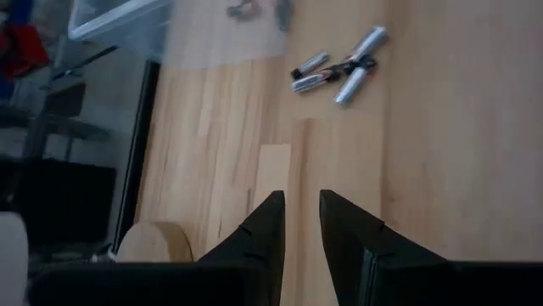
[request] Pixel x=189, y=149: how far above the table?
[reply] 0 millimeters
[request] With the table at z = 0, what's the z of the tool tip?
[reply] 143 millimeters
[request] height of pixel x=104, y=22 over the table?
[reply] 149 millimeters
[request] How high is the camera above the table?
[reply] 239 millimeters
